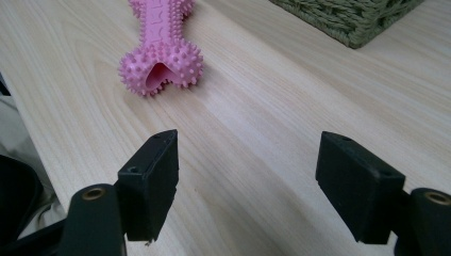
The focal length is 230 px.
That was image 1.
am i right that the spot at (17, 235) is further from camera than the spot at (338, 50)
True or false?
true
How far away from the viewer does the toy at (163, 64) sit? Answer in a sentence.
The toy at (163, 64) lies at roughly 7 in from the camera.
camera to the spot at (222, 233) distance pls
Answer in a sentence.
Measured from the camera, the spot at (222, 233) is 5 in away.
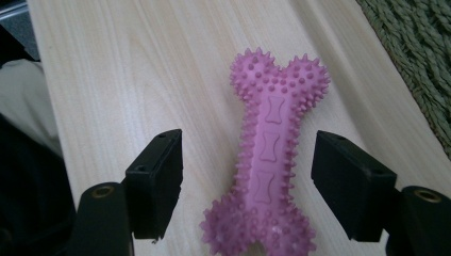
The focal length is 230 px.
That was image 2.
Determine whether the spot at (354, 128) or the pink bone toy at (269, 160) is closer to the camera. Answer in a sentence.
Looking at the spot at (354, 128) and the pink bone toy at (269, 160), the camera sits closer to the pink bone toy at (269, 160).
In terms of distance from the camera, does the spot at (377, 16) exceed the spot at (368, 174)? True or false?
true
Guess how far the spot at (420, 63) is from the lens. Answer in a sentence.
The spot at (420, 63) has a depth from the camera of 5 in.
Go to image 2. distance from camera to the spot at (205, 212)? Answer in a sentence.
The z-distance from the camera to the spot at (205, 212) is 5 in.
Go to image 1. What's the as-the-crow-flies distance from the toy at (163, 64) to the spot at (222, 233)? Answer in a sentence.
As the crow flies, the toy at (163, 64) to the spot at (222, 233) is 5 in.
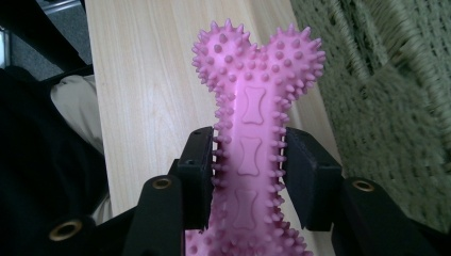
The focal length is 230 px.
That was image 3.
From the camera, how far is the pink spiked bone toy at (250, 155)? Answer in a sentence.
In this image, the depth of the pink spiked bone toy at (250, 155) is roughly 3 in.
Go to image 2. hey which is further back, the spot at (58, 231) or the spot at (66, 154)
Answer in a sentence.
Of the spot at (58, 231) and the spot at (66, 154), the one with the larger depth is the spot at (58, 231).
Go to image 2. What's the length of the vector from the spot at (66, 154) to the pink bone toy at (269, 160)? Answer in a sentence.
The Euclidean distance from the spot at (66, 154) to the pink bone toy at (269, 160) measures 5 in.
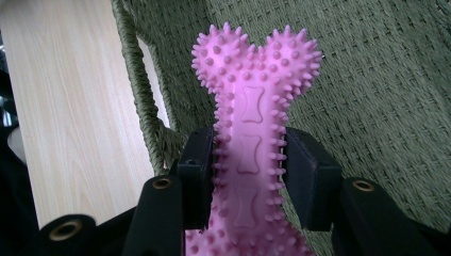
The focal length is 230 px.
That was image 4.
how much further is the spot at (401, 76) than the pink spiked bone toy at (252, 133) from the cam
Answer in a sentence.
From the camera, the spot at (401, 76) is more distant than the pink spiked bone toy at (252, 133) by 5 in.
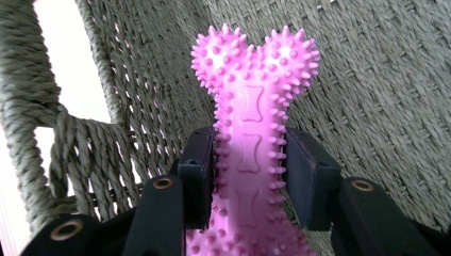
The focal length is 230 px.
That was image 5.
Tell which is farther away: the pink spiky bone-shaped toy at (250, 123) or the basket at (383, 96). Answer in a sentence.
Looking at the pink spiky bone-shaped toy at (250, 123) and the basket at (383, 96), the one further back is the basket.
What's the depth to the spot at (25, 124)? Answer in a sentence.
The spot at (25, 124) appears at a camera distance of 3 in.
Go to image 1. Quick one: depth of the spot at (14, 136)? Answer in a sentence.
The spot at (14, 136) appears at a camera distance of 11 in.
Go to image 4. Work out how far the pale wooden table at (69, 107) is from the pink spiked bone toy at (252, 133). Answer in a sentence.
The distance separating the pale wooden table at (69, 107) and the pink spiked bone toy at (252, 133) is roughly 12 in.
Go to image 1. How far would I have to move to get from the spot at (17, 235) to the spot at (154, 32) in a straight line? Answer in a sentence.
The distance from the spot at (17, 235) to the spot at (154, 32) is 9 in.
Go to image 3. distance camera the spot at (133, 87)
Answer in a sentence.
The depth of the spot at (133, 87) is 10 in.
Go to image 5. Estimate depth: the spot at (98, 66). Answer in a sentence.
The camera sees the spot at (98, 66) at a depth of 5 in.
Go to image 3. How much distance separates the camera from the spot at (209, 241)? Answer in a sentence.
Relative to the camera, the spot at (209, 241) sits at a depth of 3 in.
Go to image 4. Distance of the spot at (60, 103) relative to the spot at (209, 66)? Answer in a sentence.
Taking depth into account, the spot at (209, 66) and the spot at (60, 103) are 12 in apart.
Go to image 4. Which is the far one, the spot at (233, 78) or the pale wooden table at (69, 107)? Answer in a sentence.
Between the pale wooden table at (69, 107) and the spot at (233, 78), the one that lies farther from the camera is the pale wooden table at (69, 107).
